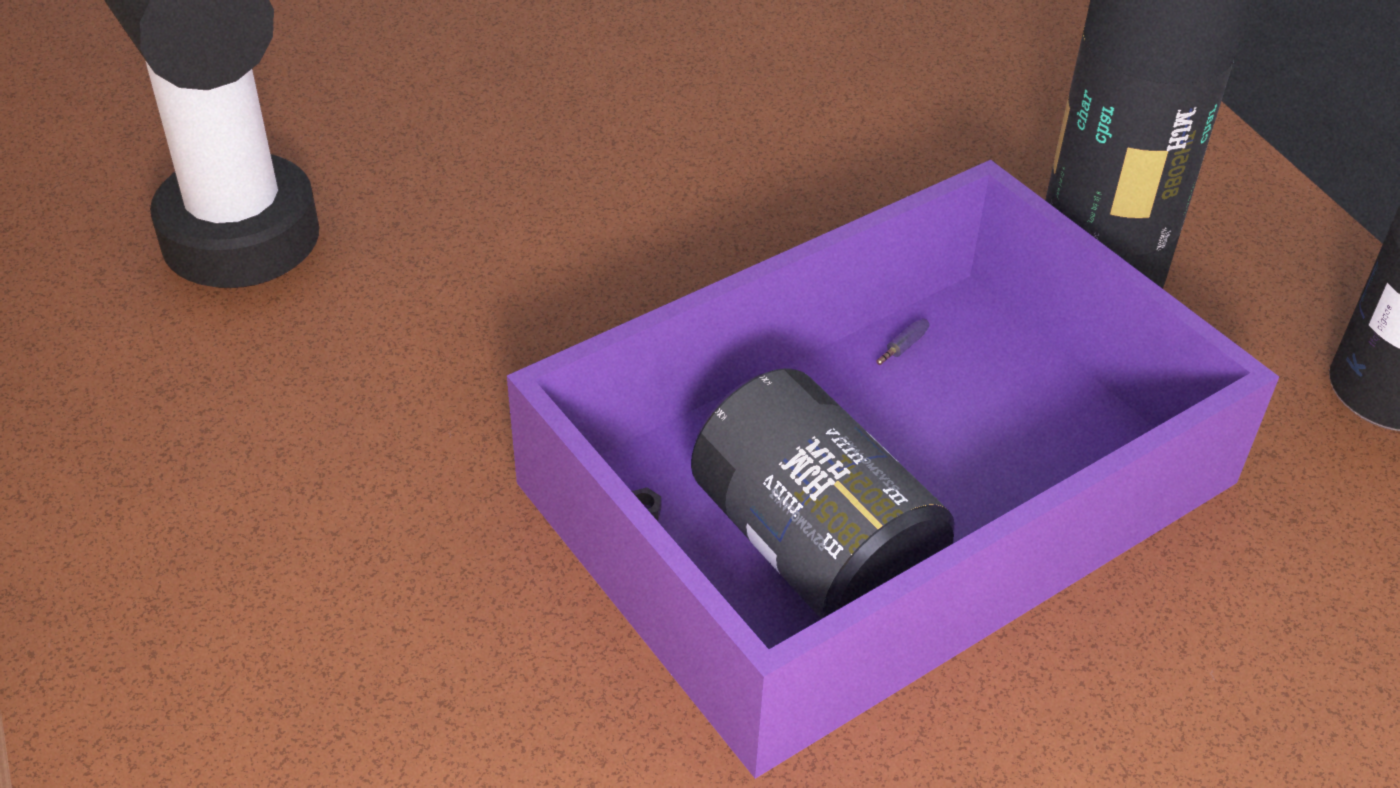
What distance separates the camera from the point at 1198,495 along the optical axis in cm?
76.7

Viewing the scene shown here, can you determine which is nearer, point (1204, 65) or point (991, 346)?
point (1204, 65)

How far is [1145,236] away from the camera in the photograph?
840 mm

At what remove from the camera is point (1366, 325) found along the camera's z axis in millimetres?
793

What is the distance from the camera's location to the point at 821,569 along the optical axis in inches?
26.50

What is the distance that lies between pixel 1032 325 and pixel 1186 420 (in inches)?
6.31

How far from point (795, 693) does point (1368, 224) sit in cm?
152.5

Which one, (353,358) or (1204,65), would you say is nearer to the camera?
(1204,65)

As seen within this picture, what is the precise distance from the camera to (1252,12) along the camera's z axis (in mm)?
2243

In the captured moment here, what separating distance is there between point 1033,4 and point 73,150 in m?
0.65

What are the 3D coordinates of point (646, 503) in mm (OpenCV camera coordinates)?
(-26, 53, 765)

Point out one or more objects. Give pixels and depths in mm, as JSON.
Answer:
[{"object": "plug", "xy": [905, 340], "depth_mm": 840}]

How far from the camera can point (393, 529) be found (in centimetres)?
75.5

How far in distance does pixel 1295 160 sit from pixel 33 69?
5.064ft

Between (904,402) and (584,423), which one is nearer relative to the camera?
(584,423)

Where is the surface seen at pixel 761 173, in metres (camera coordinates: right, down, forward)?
(0.038, -0.135, 0.958)

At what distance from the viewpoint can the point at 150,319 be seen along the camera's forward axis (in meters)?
0.85

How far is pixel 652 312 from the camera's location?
0.76 m
